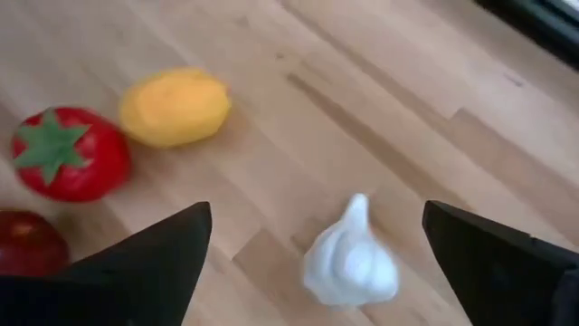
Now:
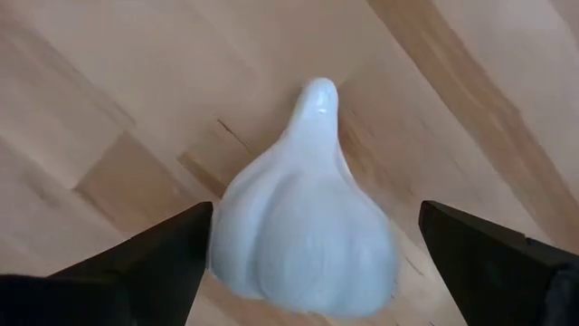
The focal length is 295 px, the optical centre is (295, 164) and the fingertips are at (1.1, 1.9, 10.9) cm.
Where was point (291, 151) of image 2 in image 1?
[344, 223]
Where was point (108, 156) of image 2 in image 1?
[253, 239]
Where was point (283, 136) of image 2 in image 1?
[341, 218]
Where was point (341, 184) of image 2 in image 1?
[368, 236]
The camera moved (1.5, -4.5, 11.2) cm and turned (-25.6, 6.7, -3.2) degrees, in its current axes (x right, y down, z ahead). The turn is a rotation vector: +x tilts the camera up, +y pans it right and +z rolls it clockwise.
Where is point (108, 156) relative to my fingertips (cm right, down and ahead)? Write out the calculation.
Same point in image 1: (253, 239)
Lens distortion: small
Corrected for the turn = (253, 239) rotated by (25.6, -6.7, 3.2) degrees = (217, 101)
Shift in x = 217 - 108 = 109 px
Pixels from centre = 217 - 295 = -78 px
Depth = (focal length * move right - pixels from centre * move ahead) / shift = (295 * 1.5 - (-78) * 11.2) / 109 = (442.5 - (-873.6)) / 109 = 1316.1 / 109 = 12.1 cm
Right of the camera = (x - centre x) * depth / focal length = (108 - 295) * 12.1 / 295 = -7.7 cm
Down from the camera = (y - centre y) * depth / focal length = (156 - 164) * 12.1 / 295 = -0.3 cm
From the fingertips = (right, down, depth) - fingertips = (-7.7, -0.3, 12.1) - (1.1, 1.9, 10.9) = (-8.8, -2.2, 1.2) cm
Would the fingertips close on that exact spot? no
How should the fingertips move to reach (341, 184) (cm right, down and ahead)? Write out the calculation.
Same point in image 1: (368, 236)
Lens distortion: small
Corrected for the turn = (368, 236) rotated by (25.6, -6.7, 3.2) degrees = (331, 105)
Shift in y = 105 - 184 = -79 px
Pixels from centre = 105 - 164 = -59 px
Depth = (focal length * move down - pixels from centre * move ahead) / shift = (295 * (-4.5) - (-59) * 11.2) / (-79) = (-1327.5 - (-660.8)) / (-79) = -666.7 / (-79) = 8.4 cm
Right of the camera = (x - centre x) * depth / focal length = (341 - 295) * 8.4 / 295 = 1.3 cm
Down from the camera = (y - centre y) * depth / focal length = (184 - 164) * 8.4 / 295 = 0.6 cm
From the fingertips = (right, down, depth) - fingertips = (1.3, 0.6, 8.4) - (1.1, 1.9, 10.9) = (0.2, -1.3, -2.5) cm
Would the fingertips close on that exact spot? no
